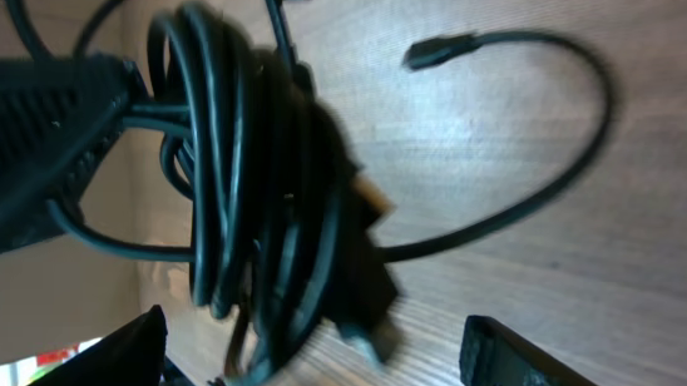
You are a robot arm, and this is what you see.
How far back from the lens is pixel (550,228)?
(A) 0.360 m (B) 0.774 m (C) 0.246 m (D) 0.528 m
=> (C) 0.246 m
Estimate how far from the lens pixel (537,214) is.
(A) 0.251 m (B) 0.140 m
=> (A) 0.251 m
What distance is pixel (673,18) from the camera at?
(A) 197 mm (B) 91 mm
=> (A) 197 mm
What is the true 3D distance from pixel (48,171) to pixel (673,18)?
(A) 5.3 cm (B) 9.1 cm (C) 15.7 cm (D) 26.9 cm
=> (D) 26.9 cm
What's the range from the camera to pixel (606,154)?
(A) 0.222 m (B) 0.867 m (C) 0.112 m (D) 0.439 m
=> (A) 0.222 m
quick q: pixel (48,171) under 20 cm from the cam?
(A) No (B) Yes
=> (B) Yes
